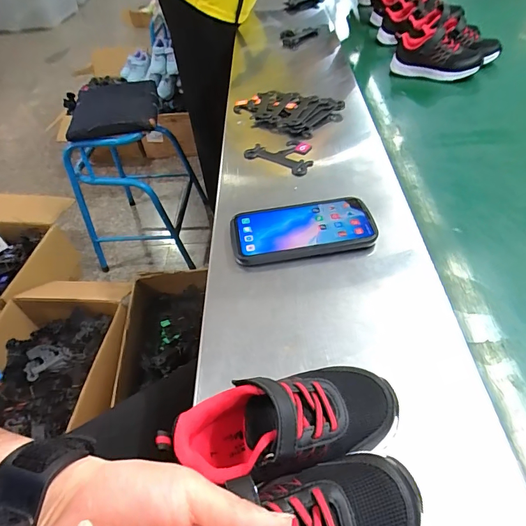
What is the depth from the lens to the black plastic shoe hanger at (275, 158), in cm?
58.2
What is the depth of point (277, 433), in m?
0.240
